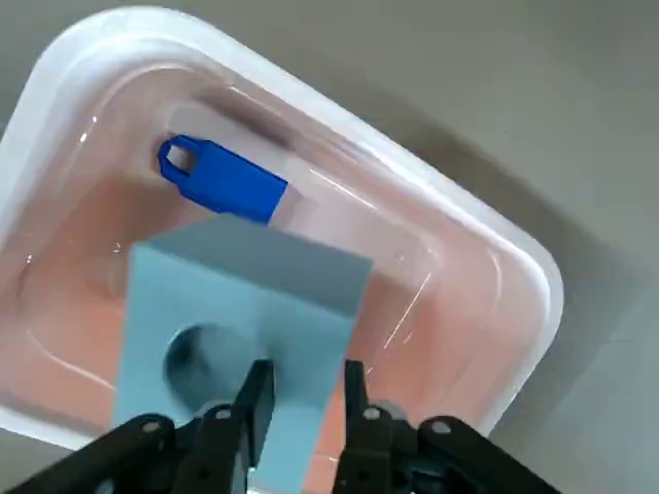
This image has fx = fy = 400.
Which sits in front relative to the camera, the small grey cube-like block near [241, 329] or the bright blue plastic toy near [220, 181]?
That's the small grey cube-like block.
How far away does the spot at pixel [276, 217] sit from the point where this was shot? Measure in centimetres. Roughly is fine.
The camera is 35 centimetres from the spot at pixel [276, 217].
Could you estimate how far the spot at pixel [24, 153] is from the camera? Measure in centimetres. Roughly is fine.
Close to 19 centimetres.
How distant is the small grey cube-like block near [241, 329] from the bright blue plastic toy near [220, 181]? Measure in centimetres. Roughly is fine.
Straight line: 19 centimetres.
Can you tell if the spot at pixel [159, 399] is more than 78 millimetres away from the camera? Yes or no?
Yes
